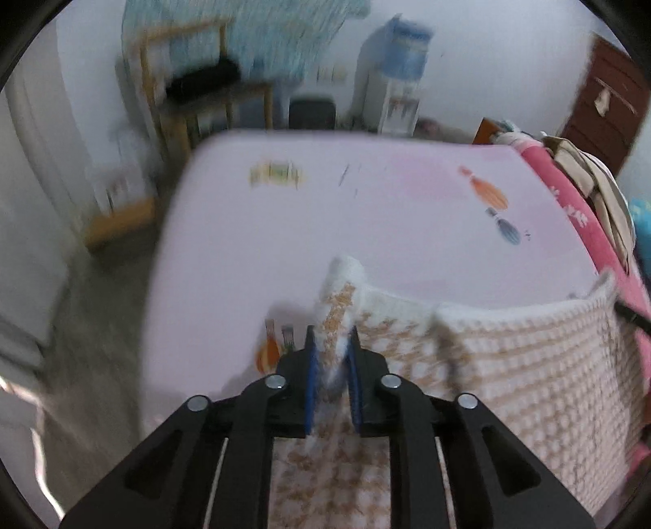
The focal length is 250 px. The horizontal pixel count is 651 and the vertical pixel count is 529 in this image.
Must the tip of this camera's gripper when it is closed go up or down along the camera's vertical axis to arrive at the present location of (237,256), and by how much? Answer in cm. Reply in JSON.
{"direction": "up", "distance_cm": 4.9}

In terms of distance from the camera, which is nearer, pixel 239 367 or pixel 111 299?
pixel 239 367

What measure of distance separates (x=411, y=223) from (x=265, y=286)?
0.160 m

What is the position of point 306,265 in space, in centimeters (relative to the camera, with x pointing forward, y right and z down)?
(20.6, -1.5, -0.7)

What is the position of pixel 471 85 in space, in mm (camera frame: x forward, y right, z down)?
(1088, 970, -1248)

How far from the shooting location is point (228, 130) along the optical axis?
1.177m

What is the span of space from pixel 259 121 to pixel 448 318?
4.581 ft

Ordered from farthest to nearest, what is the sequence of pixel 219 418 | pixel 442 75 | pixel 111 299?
1. pixel 442 75
2. pixel 111 299
3. pixel 219 418

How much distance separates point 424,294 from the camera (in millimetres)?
199

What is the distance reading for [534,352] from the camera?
0.128 metres

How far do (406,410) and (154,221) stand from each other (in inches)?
33.22

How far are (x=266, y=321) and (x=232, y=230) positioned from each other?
9.4 cm

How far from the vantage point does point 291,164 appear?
0.279 meters

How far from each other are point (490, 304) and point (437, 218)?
112mm

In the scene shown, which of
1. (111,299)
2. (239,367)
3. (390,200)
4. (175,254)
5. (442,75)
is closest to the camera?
(239,367)

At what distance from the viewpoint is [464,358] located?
0.438 feet

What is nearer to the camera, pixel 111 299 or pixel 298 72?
pixel 111 299

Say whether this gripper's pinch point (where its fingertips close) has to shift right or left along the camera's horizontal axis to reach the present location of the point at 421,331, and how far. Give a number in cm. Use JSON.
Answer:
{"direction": "right", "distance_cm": 6.4}

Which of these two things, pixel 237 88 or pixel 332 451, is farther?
pixel 237 88

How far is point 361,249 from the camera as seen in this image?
221mm

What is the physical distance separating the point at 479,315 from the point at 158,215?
0.867 metres

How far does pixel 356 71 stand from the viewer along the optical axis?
113.6cm

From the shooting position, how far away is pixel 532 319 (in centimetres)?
14.6

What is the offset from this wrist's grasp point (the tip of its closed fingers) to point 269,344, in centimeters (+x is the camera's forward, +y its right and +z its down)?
(3.7, -3.9, 1.4)

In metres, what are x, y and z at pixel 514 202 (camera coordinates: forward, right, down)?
(0.295, 0.293, -0.112)

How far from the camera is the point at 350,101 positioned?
1321 millimetres

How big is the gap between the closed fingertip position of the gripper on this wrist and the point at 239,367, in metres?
0.070
